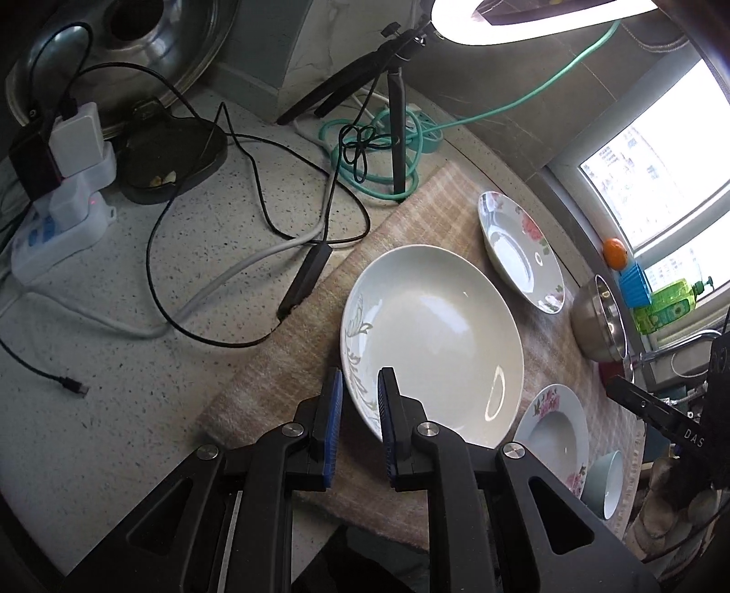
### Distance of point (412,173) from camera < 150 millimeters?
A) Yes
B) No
B

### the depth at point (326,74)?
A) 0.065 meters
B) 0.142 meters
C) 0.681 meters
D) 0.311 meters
D

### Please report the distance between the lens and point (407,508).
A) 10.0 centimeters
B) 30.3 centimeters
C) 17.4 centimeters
C

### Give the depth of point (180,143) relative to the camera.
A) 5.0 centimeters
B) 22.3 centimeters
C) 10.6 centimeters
B

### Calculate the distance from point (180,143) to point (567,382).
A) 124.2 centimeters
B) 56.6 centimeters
B

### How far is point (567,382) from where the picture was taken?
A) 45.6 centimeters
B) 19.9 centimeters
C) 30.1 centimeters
C

